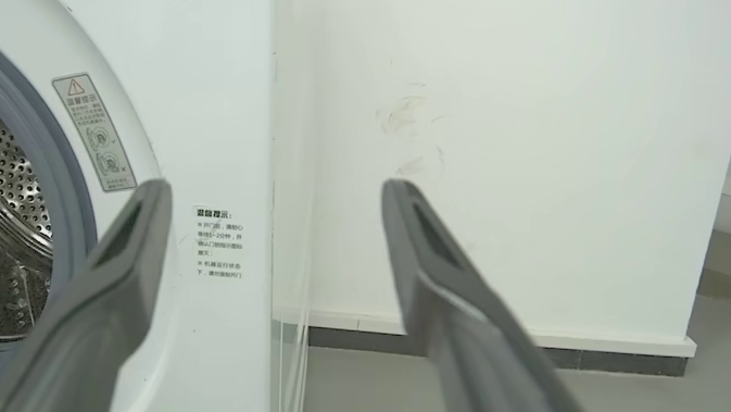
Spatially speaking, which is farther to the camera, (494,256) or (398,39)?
(494,256)

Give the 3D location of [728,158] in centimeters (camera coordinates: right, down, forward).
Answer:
(58.0, -8.0, 95.7)

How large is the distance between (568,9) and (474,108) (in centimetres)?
20.8

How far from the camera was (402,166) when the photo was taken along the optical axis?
97.2 cm

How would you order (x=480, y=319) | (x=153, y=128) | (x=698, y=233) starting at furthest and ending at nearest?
(x=698, y=233) → (x=153, y=128) → (x=480, y=319)

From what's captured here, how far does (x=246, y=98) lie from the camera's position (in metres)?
0.303

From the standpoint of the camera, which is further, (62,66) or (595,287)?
(595,287)

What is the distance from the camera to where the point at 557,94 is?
0.932 meters

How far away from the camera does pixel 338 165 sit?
980mm

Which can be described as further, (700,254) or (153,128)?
(700,254)

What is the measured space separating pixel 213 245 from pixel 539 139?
0.744m

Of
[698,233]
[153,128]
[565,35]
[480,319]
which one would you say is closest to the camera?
[480,319]

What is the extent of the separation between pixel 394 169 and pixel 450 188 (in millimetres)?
103

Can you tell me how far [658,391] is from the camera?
105.5cm

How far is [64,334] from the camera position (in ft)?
0.230

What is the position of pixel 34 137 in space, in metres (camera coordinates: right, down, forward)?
(-0.220, -0.045, 0.322)

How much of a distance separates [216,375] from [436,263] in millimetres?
319

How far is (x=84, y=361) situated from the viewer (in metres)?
0.069

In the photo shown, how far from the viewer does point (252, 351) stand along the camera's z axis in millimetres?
362

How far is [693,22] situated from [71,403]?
103.7 cm

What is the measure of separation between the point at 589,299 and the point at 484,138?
0.352 meters

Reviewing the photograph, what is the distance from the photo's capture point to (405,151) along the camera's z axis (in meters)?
0.968

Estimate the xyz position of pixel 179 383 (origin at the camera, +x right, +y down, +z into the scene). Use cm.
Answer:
(-13.1, 12.6, 37.0)
